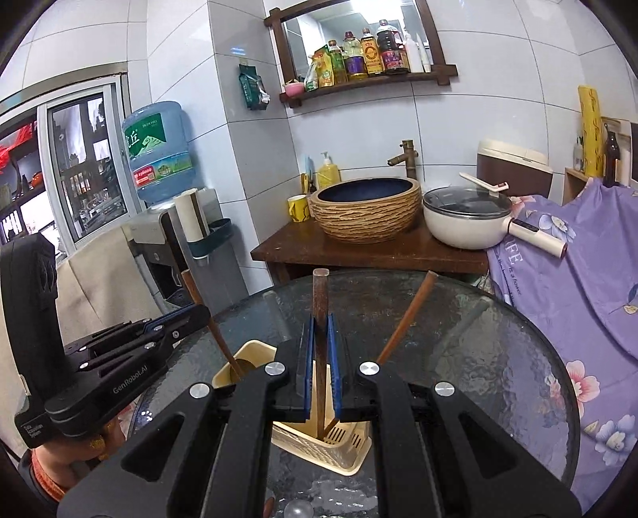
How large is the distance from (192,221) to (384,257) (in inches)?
24.46

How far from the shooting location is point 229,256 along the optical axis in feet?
3.35

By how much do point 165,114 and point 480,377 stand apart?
3.756ft

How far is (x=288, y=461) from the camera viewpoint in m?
0.24

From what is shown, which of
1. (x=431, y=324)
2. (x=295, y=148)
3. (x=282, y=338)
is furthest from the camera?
(x=295, y=148)

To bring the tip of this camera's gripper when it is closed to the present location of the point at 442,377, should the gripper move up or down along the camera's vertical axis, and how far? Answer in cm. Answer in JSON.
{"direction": "down", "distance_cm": 15.0}

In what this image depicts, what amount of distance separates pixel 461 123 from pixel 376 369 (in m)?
1.04

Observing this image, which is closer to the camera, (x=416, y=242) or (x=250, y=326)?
(x=250, y=326)

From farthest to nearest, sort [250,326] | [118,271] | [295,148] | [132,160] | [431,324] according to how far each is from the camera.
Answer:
[295,148] → [118,271] → [132,160] → [250,326] → [431,324]

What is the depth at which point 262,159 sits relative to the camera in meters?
0.93

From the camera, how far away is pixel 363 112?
0.90 m

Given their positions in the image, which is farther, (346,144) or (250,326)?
(346,144)

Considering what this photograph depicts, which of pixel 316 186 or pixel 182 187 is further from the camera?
pixel 316 186

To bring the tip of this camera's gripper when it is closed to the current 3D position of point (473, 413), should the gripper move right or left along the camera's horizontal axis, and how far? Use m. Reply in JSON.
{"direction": "right", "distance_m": 0.045}

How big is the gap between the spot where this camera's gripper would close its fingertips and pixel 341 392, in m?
0.06

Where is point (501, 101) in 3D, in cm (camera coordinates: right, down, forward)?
(72.2, -62.0, 61.7)

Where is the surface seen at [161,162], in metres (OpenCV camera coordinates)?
(-0.569, -0.341, 0.703)

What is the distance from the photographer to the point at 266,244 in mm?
936

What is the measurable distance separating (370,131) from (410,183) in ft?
1.04

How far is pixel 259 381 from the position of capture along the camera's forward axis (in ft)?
0.23

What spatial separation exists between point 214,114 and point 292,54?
52.4cm

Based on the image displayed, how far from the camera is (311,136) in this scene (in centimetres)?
105.4

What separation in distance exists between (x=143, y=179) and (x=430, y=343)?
39.77 inches

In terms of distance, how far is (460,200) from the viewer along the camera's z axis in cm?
60.2

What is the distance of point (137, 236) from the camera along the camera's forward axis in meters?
0.82

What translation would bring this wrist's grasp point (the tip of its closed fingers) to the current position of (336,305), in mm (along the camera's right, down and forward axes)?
(37, 71, 401)

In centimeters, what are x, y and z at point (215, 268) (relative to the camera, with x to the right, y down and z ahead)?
(-42.6, 4.7, 94.2)
